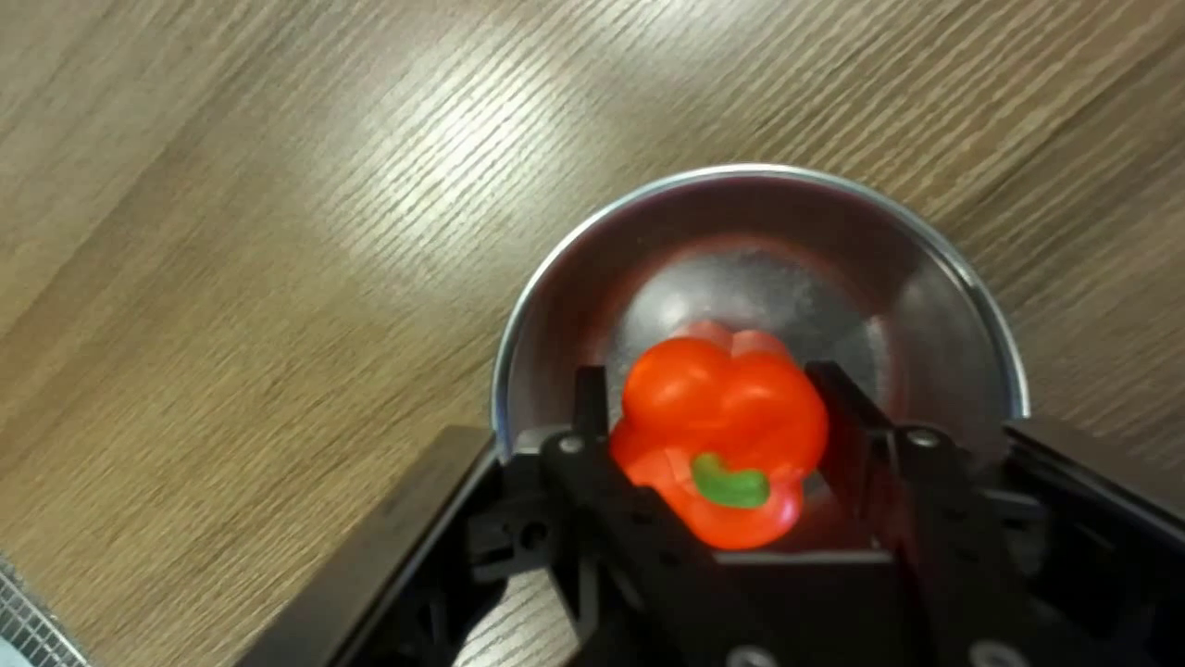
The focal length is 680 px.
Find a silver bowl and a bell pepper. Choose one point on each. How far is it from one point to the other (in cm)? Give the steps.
Silver bowl: pixel (754, 246), depth ≈ 19.7 cm
Bell pepper: pixel (717, 441), depth ≈ 14.3 cm
Offset in the image plane ≈ 5.2 cm
Depth offset = 19.7 - 14.3 = 5.4 cm
Total distance = √(offset in the image plane² + depth offset²) = √(5.2² + 5.4²) = 7.5 cm
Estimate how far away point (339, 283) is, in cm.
22.6
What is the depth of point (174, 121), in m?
0.228
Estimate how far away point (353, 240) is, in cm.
22.3
